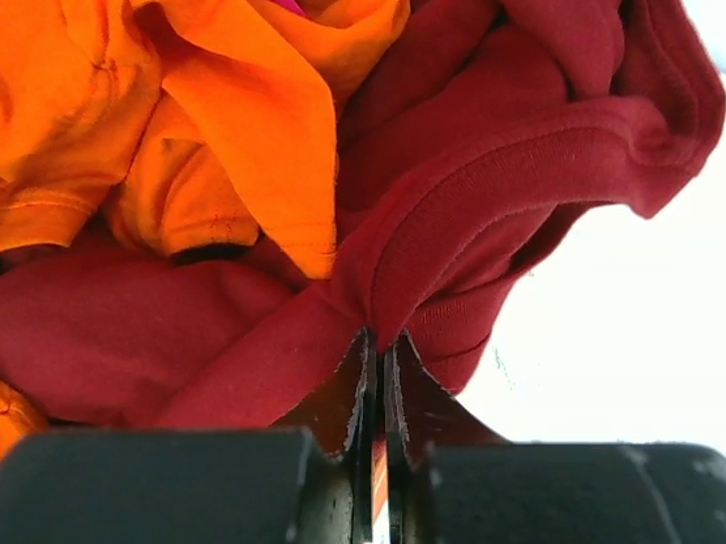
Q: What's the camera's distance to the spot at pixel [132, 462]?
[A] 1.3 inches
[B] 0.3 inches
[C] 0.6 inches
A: A
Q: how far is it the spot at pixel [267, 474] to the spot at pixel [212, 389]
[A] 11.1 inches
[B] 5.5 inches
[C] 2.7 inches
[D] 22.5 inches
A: B
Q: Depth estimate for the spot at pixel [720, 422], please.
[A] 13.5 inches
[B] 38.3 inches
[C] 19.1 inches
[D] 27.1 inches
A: A
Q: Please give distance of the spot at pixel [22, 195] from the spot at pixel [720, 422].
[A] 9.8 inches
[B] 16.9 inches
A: B
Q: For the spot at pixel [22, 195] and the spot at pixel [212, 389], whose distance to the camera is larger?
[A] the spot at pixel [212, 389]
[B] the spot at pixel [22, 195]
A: B
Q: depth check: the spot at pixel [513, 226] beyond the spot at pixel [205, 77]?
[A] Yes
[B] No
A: B
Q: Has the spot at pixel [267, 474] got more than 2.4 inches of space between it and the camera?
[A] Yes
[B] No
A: B
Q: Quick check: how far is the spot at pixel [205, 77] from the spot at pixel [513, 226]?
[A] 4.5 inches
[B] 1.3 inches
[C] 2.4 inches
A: A
